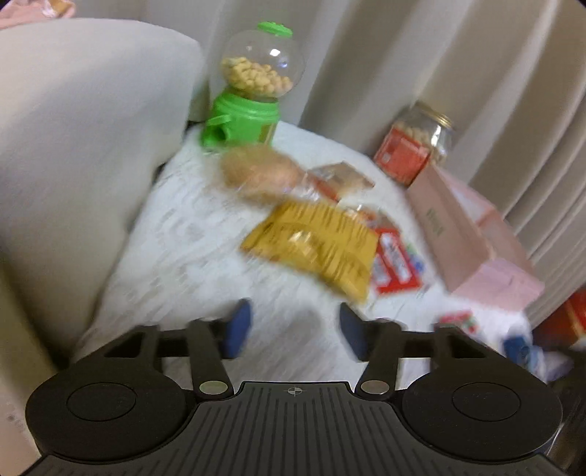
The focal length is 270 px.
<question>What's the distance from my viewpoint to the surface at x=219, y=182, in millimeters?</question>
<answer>It's roughly 239 millimeters from the lens.</answer>
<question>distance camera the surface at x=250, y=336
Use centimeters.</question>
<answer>The surface at x=250, y=336 sits about 16.0 centimeters away.</answer>
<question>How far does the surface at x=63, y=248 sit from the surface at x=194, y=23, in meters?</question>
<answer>Just about 0.354 meters.</answer>
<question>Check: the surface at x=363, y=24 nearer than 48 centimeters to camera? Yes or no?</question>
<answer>yes</answer>
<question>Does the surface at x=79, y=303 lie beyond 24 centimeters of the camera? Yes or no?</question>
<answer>no</answer>
